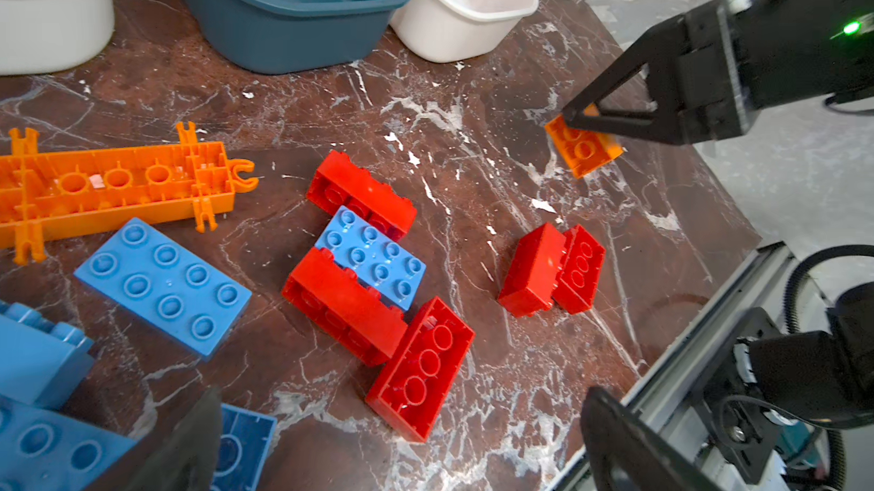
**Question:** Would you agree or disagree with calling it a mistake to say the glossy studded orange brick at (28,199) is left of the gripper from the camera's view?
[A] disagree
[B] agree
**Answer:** A

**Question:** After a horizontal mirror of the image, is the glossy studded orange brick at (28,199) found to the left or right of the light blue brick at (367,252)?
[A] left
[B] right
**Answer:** B

